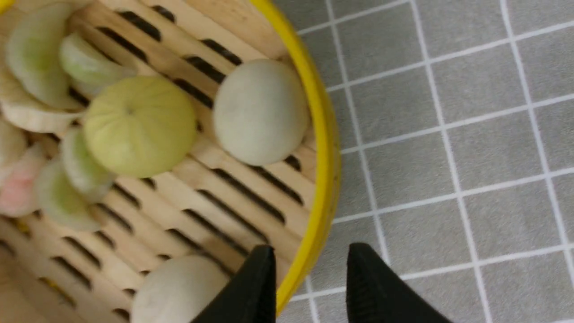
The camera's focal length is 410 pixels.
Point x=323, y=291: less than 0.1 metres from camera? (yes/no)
No.

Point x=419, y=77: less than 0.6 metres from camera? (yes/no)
Yes.

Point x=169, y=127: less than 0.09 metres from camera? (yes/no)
No.

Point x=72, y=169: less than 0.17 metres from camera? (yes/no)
No.

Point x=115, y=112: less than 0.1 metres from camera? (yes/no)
No.

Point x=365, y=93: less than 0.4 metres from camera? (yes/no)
Yes.

